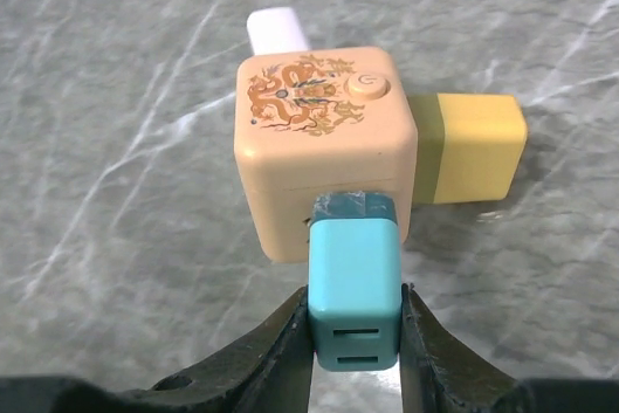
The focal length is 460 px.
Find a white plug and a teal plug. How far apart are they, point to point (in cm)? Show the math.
White plug: at (274, 29), depth ≈ 18.9 cm
Teal plug: at (355, 300), depth ≈ 12.7 cm
Difference across the image ≈ 11.0 cm
Depth difference = 18.9 - 12.7 = 6.2 cm
Straight-line distance = sqrt(difference across the image^2 + depth difference^2) = sqrt(11.0^2 + 6.2^2) = 12.6 cm
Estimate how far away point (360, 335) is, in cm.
13.1
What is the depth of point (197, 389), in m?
0.073
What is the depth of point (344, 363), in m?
0.140
